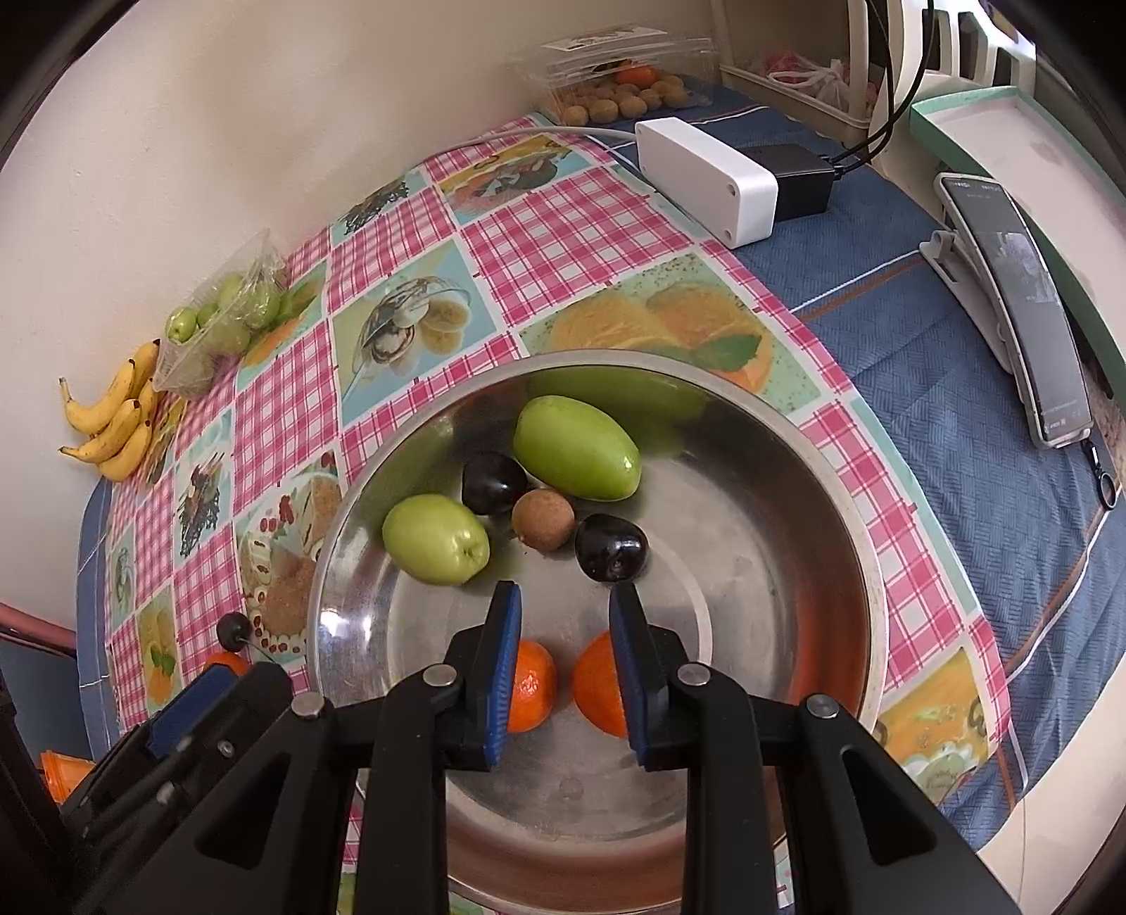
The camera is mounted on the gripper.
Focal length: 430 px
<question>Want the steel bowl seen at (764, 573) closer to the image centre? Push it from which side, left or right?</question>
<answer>Right</answer>
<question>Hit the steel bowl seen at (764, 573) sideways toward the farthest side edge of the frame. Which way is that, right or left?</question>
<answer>Left</answer>
